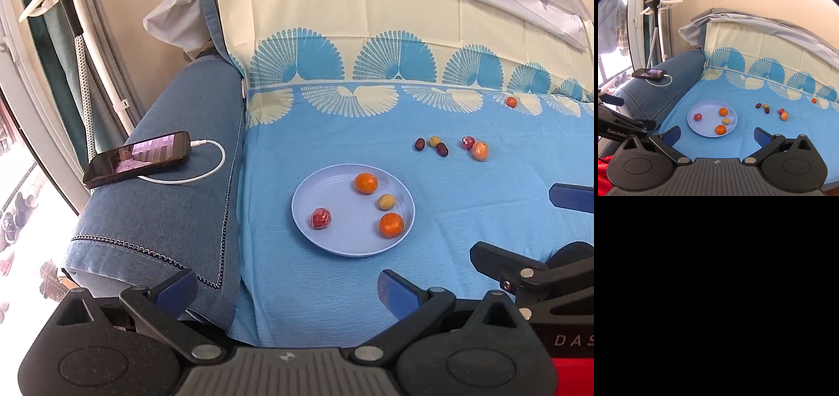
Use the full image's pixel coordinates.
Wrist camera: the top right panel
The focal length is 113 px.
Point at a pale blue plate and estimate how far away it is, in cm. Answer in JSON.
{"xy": [706, 132], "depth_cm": 40.5}
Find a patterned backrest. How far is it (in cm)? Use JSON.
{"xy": [756, 50], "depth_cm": 68.2}
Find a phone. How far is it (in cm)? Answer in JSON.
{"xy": [648, 73], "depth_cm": 41.2}
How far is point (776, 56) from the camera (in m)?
0.66
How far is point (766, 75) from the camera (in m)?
0.73
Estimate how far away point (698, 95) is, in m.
0.60
